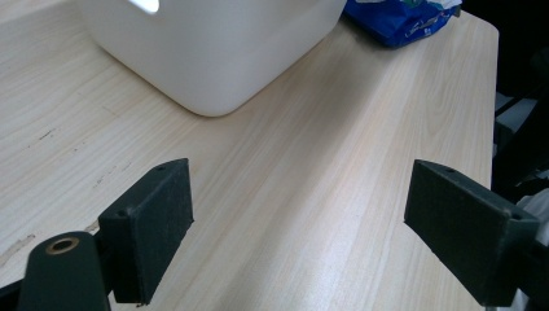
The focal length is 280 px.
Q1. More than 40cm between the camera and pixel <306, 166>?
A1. no

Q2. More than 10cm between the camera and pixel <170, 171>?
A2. no

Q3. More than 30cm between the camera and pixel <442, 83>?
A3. yes

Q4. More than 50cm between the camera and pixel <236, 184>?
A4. no

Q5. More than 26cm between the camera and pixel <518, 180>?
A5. yes

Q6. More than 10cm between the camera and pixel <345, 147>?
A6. yes

